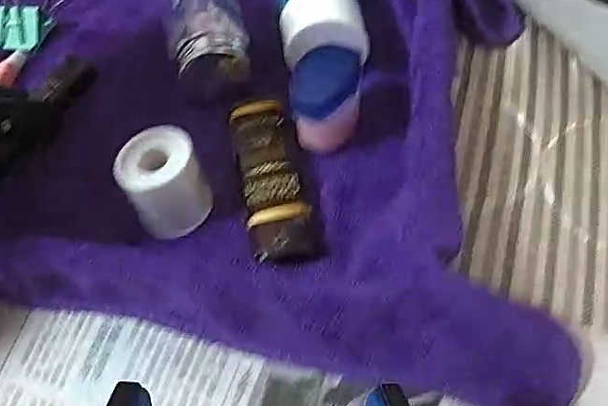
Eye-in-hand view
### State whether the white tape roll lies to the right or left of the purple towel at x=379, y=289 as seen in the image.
left

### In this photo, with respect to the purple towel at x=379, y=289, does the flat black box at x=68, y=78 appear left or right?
left

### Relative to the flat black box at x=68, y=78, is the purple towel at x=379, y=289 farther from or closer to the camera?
closer

